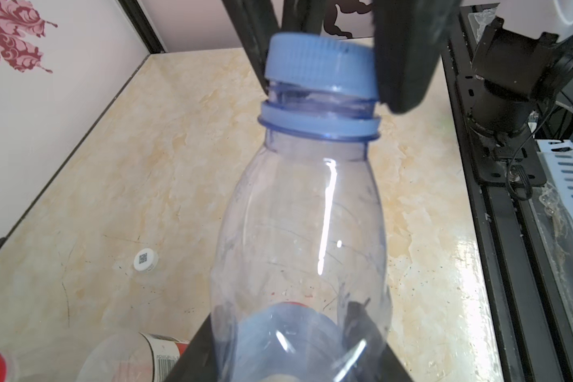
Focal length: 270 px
Suppose the image is mirrored across its horizontal midline. Is the bottle at (95, 373) then right or left of centre?
left

Which way, rightward or leftward in the camera's view, must the bottle at (95, 373) be slid to knock into the blue cap at (311, 61)?
rightward

If a gradient fades the image to black at its top edge, which of the blue cap at (311, 61) or the bottle at (95, 373) would be dimmed more?
the blue cap

